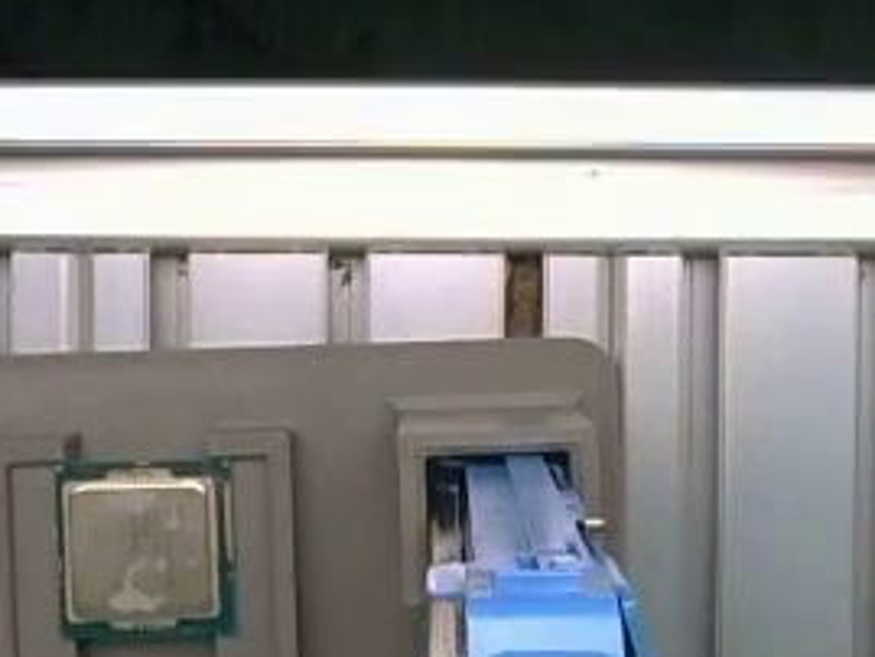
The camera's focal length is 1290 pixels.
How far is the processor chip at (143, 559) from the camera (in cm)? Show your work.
Actual size ≈ 3.6 cm
Opposite edges: (141, 467), (146, 636)
Apparent size = sqrt((146 - 141)^2 + (636 - 467)^2) = 169 px
Depth = focal length * actual size / apparent size = 1290 * 3.6 / 169 = 27.5 cm
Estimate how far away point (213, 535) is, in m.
0.269
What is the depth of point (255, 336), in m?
0.287
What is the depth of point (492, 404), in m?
0.277
